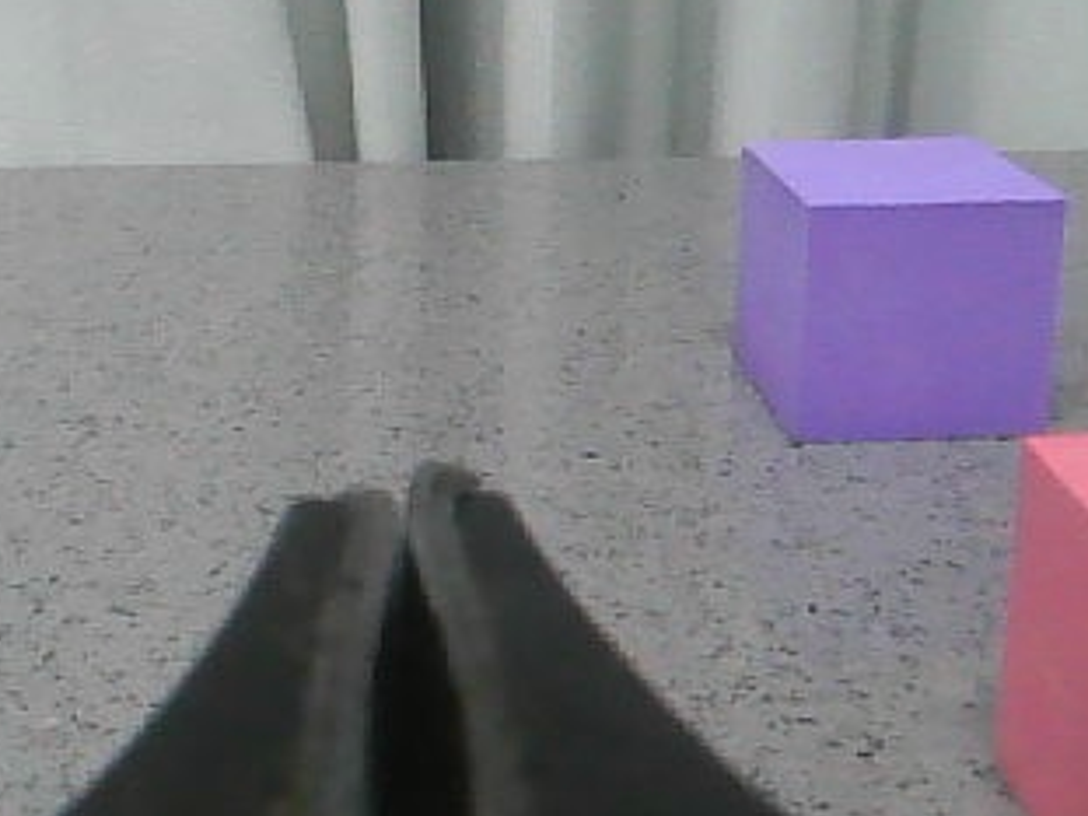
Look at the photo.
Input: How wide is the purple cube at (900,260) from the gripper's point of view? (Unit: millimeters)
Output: It measures about 79mm.
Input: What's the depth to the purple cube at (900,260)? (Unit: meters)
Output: The camera is 0.399m from the purple cube at (900,260).
